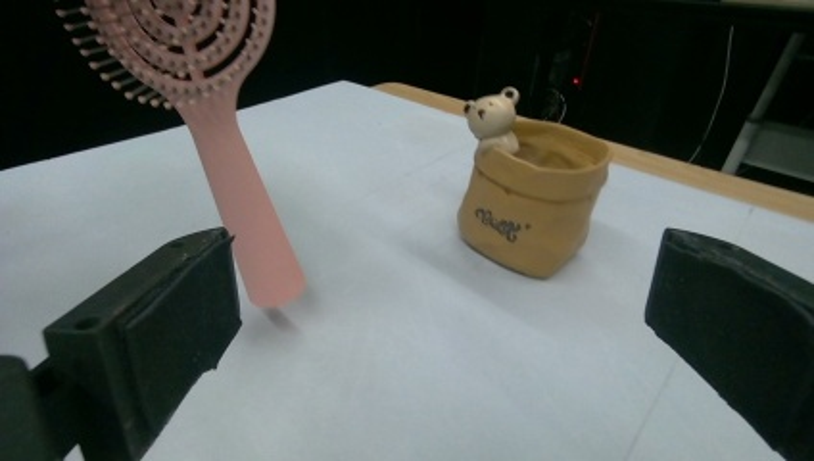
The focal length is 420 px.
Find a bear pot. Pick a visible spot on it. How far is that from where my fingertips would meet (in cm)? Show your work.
Where the fingertips would meet: at (439, 254), depth ≈ 11.2 cm
Bear pot: at (530, 196), depth ≈ 23.4 cm
Forward = object depth - fingertip depth = 23.4 - 11.2 = 12.2 cm
Right of the fingertips ≈ 6.1 cm
Down from the fingertips ≈ -2.5 cm
Straight-line distance = sqrt(forward^2 + right^2 + down^2) = sqrt(12.2^2 + 6.1^2 + (-2.5)^2) = 13.9 cm
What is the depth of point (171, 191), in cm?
35.4
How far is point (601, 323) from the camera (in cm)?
23.4
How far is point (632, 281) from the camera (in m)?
0.262
